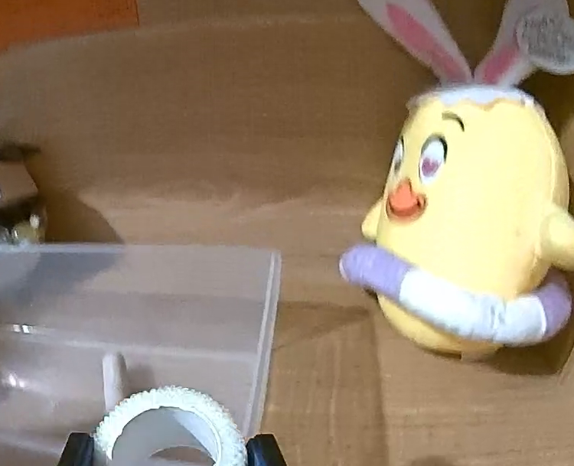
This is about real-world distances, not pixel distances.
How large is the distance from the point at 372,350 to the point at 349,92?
0.202 meters

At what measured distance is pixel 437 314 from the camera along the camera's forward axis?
0.820 ft

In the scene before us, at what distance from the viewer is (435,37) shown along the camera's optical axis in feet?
1.034

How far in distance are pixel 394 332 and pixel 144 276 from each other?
18.5 cm

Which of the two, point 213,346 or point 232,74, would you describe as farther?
point 232,74

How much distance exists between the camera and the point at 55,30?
34.3 centimetres

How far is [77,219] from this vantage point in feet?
1.370

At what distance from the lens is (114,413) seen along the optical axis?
0.350 feet

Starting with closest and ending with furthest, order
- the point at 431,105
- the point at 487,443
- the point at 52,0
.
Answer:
the point at 487,443 < the point at 431,105 < the point at 52,0

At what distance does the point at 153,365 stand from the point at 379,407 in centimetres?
15.2

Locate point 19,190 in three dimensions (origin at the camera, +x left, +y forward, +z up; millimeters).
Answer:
(228, 366, 46)

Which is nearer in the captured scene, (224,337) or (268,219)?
(224,337)

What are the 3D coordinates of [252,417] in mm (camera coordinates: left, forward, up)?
(11, 169, -69)

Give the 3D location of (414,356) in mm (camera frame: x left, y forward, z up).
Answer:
(-92, 318, -82)

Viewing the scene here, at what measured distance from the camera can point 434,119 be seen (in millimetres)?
287

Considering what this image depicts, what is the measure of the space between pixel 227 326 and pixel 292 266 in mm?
127

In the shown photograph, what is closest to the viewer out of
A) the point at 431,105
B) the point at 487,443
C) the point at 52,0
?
the point at 487,443

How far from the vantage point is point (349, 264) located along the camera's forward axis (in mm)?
313

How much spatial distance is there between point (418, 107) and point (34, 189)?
33.3cm

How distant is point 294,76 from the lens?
0.372 metres

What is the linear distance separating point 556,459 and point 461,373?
0.092m

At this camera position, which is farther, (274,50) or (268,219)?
(268,219)

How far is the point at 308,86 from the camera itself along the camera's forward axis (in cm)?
37.5
